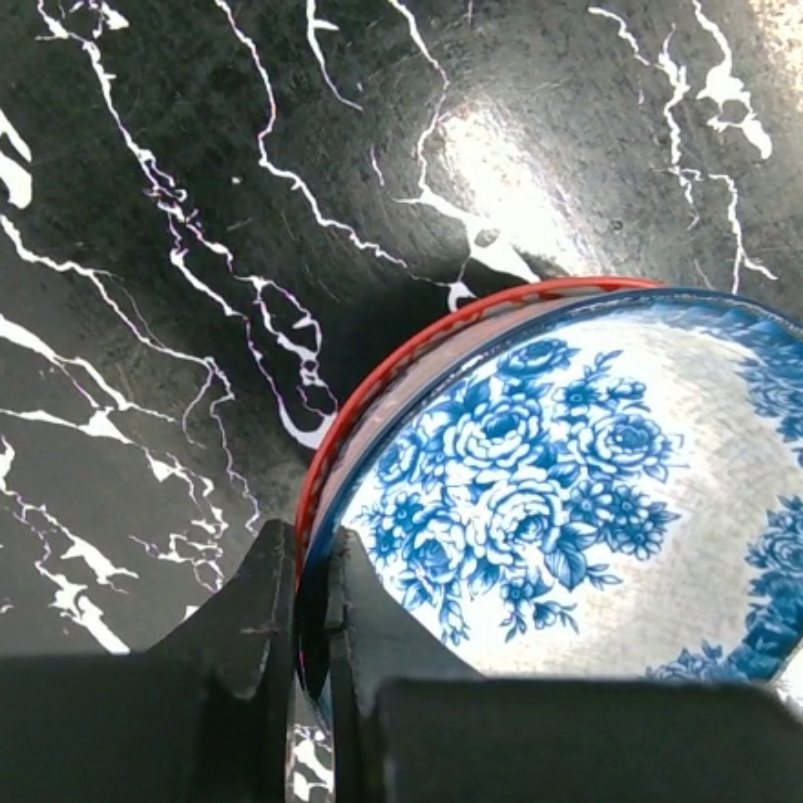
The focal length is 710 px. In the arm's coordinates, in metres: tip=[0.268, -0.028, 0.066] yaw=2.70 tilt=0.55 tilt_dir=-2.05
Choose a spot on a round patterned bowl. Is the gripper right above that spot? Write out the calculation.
Round patterned bowl: pixel (619, 488)
Where the gripper would land: (318, 536)
Offset right in the image ≈ 0.071 m
Offset up in the image ≈ 0.004 m
Image right, in the arm's axes = (cos(yaw), sin(yaw)) = (cos(2.70), sin(2.70)) = (-0.904, 0.427)
Image up, in the arm's axes = (-sin(yaw), cos(yaw)) = (-0.427, -0.904)
Move = offset right × image right + offset up × image up = 0.071 × (-0.904, 0.427) + 0.004 × (-0.427, -0.904) = (-0.066, 0.027) m
New position = tip + move = (0.268, -0.028) + (-0.066, 0.027) = (0.202, -0.001) m
Length of the move = √((-0.066)² + 0.027²) = 0.071 m
Lined up (within 0.02 m)? 0.071 ≥ 0.02, so no
